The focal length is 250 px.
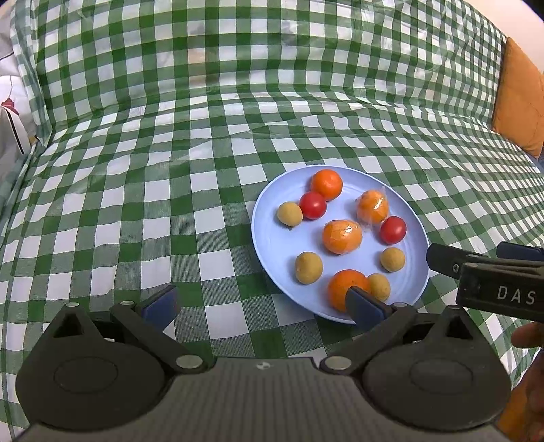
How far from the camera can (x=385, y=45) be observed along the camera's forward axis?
0.427m

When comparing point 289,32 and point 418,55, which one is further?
point 418,55

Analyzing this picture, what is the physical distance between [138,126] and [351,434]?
459 millimetres

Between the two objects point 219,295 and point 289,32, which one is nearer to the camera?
point 219,295

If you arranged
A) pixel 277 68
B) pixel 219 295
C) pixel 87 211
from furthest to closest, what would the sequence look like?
pixel 277 68 → pixel 87 211 → pixel 219 295

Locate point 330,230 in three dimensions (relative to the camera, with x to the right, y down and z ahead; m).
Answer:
(0.063, 0.004, 0.240)

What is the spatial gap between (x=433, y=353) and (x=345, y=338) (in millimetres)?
157

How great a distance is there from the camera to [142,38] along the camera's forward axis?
0.327 metres

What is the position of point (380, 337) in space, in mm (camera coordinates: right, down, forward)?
(36, 35, 68)

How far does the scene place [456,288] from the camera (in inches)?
8.97

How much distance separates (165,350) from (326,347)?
0.167m

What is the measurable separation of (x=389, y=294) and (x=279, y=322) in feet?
0.347

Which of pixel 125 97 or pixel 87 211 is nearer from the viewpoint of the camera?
pixel 87 211

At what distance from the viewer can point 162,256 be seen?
0.240 m

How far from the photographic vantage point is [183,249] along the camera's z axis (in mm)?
248

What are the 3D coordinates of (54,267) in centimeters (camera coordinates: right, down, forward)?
(-23.7, 4.6, 20.6)

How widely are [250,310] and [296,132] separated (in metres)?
0.285

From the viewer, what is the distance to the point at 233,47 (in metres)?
0.395

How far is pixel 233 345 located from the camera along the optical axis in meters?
0.191

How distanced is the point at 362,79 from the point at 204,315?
583mm

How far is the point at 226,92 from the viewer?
17.54 inches

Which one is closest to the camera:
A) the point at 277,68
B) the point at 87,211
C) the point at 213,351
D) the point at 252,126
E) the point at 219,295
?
the point at 213,351

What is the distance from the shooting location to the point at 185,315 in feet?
0.673
